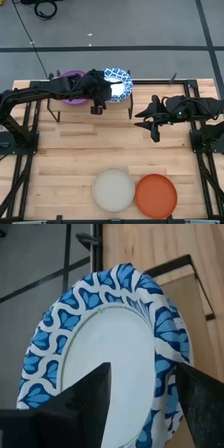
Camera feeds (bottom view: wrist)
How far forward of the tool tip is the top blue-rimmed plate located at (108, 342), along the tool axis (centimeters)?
Approx. 10 centimeters.
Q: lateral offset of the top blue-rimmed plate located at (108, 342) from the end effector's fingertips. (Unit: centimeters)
Estimate: 3 centimeters to the left.
